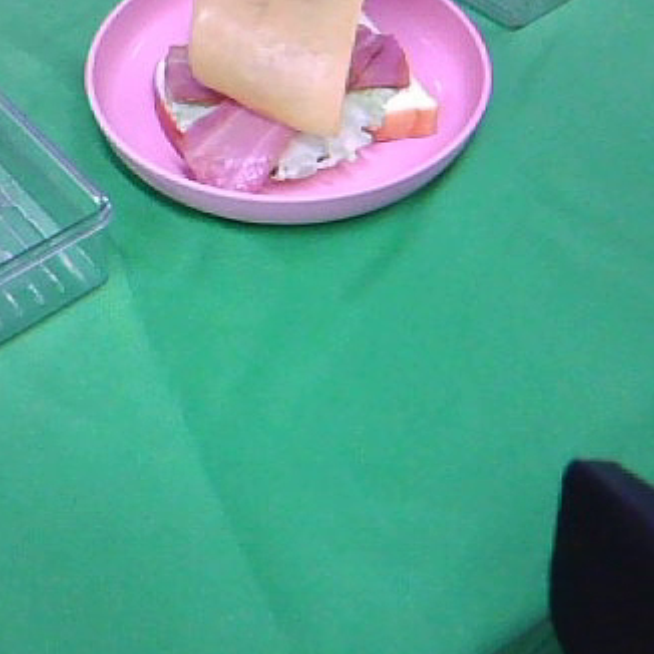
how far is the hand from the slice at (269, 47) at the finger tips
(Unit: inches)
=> 14.6 inches
